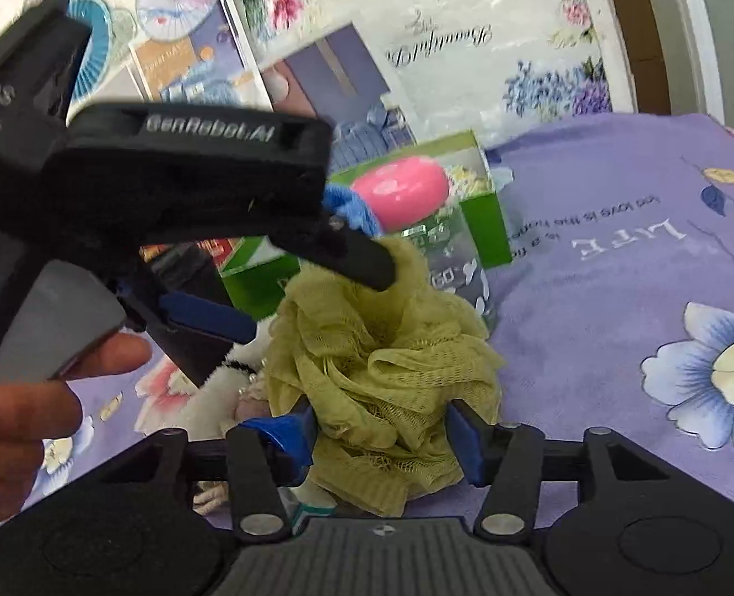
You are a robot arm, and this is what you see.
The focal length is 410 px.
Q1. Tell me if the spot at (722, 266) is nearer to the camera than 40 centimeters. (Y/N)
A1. Y

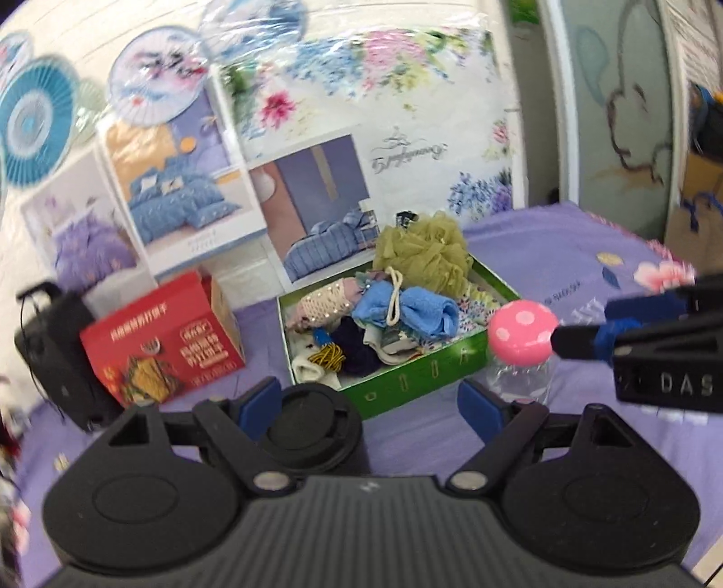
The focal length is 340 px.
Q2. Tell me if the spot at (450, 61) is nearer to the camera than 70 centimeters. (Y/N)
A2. Y

